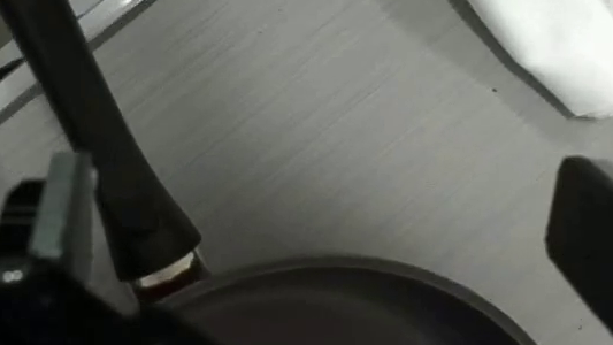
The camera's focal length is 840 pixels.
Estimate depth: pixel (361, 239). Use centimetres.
roughly 49 centimetres

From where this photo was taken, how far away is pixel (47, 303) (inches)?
roughly 4 inches

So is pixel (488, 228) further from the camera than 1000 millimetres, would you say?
nope

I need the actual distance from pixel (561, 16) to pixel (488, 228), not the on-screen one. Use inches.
roughly 5 inches

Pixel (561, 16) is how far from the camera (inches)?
roughly 18 inches

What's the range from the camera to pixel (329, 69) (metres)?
roughly 0.46 metres

